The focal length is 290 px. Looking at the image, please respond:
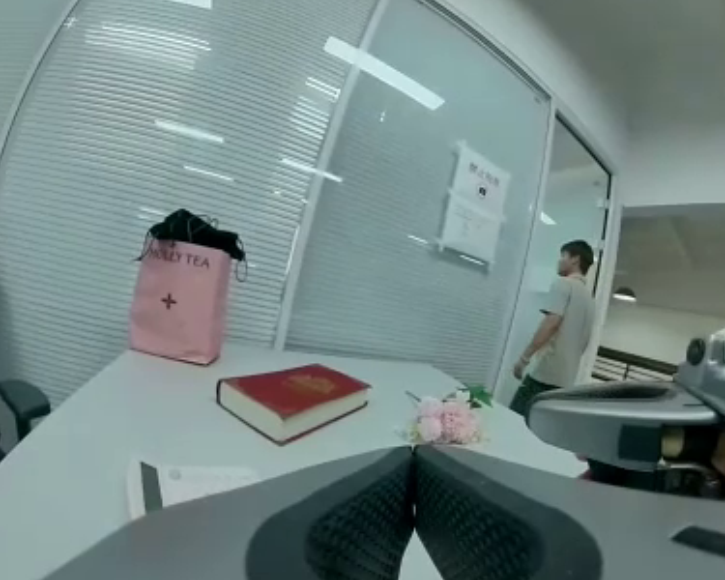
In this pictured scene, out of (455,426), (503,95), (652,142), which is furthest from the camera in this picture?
(652,142)

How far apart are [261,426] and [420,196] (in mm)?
1032

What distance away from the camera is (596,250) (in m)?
1.866

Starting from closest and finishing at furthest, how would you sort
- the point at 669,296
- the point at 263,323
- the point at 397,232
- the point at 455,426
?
the point at 455,426 → the point at 263,323 → the point at 397,232 → the point at 669,296

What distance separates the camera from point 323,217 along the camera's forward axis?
1.041m

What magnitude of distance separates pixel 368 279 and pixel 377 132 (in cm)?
58.1

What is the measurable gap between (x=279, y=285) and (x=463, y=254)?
0.805m

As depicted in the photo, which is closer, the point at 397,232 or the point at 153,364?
the point at 153,364

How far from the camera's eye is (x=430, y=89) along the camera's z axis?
114.6 centimetres

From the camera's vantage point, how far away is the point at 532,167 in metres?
1.417

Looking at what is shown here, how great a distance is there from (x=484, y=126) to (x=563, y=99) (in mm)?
914

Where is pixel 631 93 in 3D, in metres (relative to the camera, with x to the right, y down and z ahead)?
(2.527, -2.024, 1.852)

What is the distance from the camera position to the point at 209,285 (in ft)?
2.223

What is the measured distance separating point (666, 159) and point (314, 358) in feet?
10.298

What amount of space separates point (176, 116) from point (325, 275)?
739mm

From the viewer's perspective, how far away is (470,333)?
4.398ft

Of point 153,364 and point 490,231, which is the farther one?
point 490,231

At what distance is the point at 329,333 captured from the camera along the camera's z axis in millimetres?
1082

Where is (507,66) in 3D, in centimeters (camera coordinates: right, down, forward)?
(76.1, -128.2, 130.1)

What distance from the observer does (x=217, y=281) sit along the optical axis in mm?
691

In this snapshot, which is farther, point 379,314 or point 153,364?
point 379,314

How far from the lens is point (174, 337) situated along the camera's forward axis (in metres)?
0.655

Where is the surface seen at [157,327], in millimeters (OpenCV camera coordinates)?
(-495, 83, 645)
